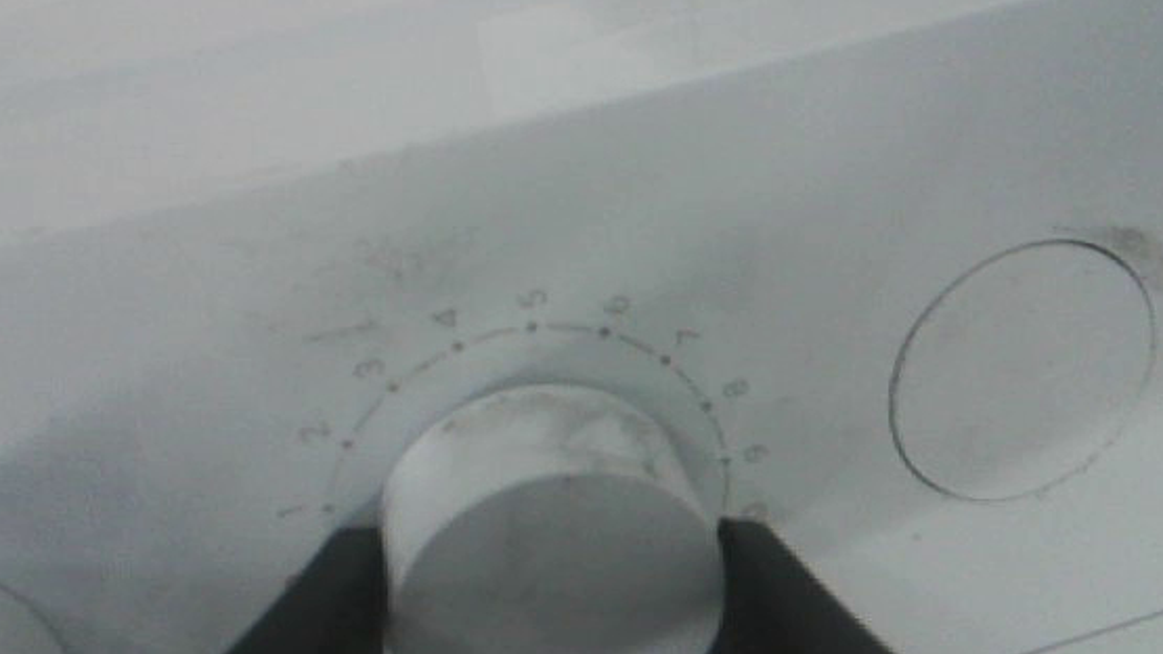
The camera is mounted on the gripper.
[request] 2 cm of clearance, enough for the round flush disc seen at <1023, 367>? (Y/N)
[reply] N
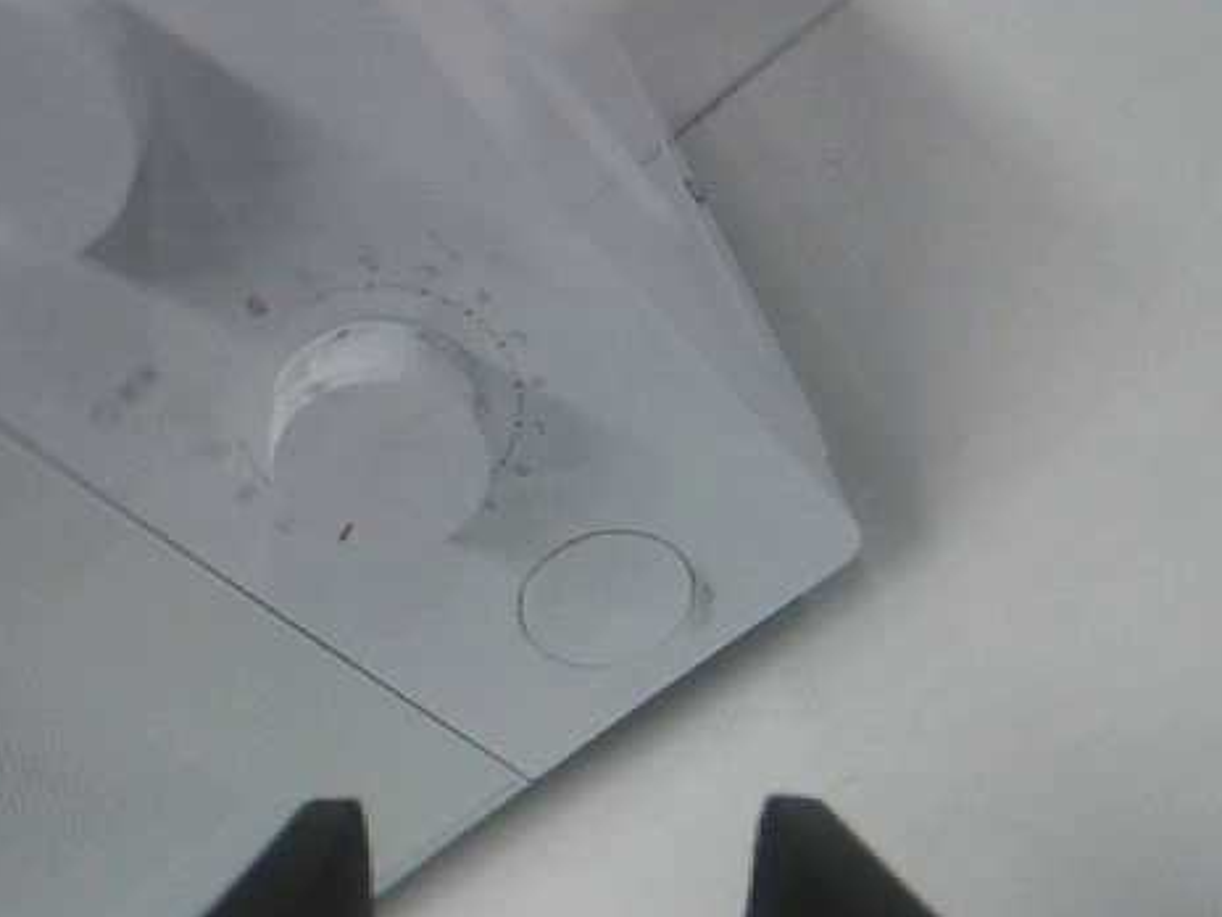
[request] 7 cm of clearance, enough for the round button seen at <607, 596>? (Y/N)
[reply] Y
